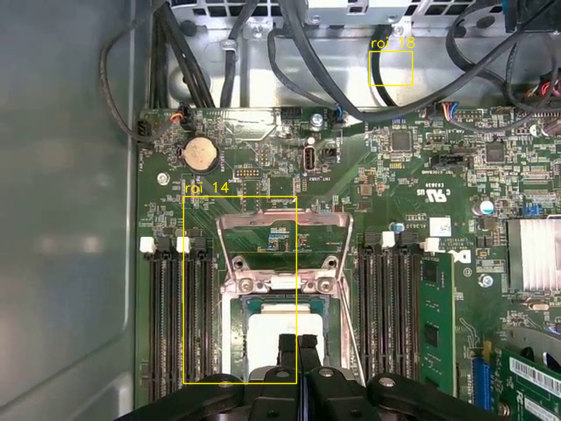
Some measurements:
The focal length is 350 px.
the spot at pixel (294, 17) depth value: 5.8 inches
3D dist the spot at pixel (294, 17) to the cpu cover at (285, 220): 4.3 inches
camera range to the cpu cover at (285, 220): 8.3 inches
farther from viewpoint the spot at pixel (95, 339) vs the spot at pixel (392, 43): the spot at pixel (392, 43)
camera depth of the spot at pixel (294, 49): 9.1 inches
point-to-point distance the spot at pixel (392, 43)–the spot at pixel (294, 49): 2.6 inches
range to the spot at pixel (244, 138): 8.4 inches
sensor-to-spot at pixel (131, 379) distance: 8.1 inches
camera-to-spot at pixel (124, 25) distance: 7.9 inches
